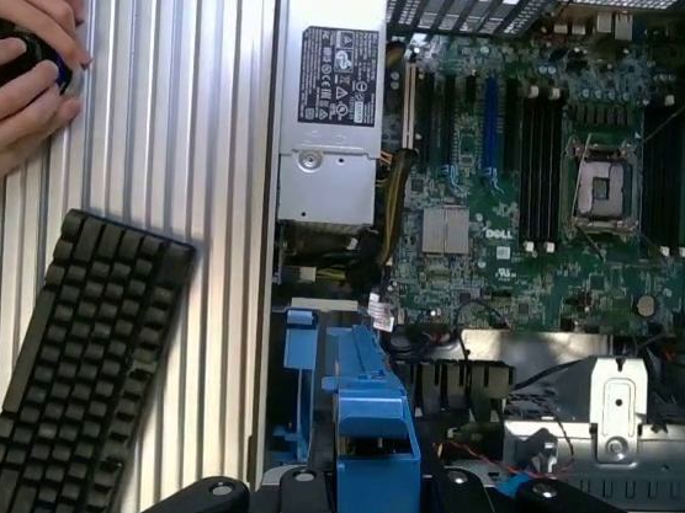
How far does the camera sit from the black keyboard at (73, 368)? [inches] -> 17.0 inches
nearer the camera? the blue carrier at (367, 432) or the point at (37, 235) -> the blue carrier at (367, 432)
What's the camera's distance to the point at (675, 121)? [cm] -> 48.8 centimetres
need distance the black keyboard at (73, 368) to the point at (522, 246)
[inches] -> 17.2 inches
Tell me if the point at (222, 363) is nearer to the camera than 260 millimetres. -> no
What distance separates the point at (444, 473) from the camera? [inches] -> 4.0 inches
